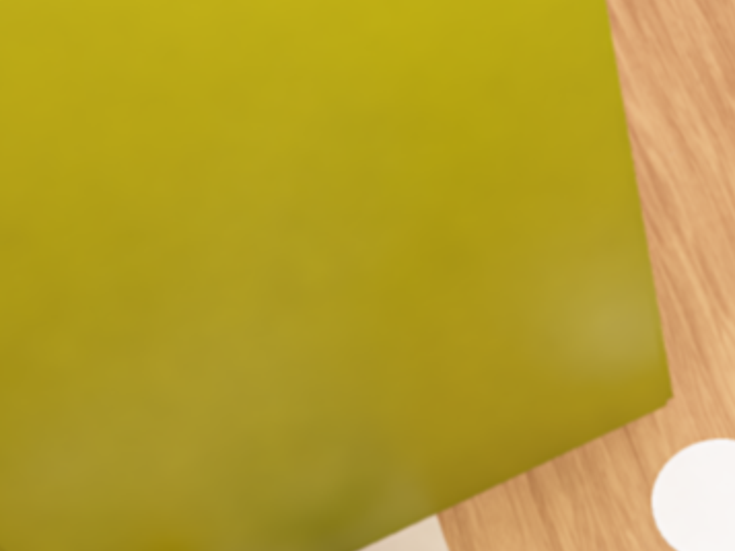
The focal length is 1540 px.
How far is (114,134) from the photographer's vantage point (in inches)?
27.34

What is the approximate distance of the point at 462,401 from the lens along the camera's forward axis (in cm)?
97.8

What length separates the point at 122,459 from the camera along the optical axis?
0.890 m

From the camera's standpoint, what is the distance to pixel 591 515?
3.451 feet

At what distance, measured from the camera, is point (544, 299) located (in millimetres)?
922

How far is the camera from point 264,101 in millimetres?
713

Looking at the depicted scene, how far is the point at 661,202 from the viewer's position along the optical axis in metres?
1.175

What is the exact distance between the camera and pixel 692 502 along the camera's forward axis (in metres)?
1.034

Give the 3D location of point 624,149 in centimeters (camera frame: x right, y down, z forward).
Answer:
(14.1, -6.9, 84.5)

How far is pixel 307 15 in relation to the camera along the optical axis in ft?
2.238

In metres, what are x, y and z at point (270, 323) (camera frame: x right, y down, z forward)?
(-0.053, 0.026, 0.843)
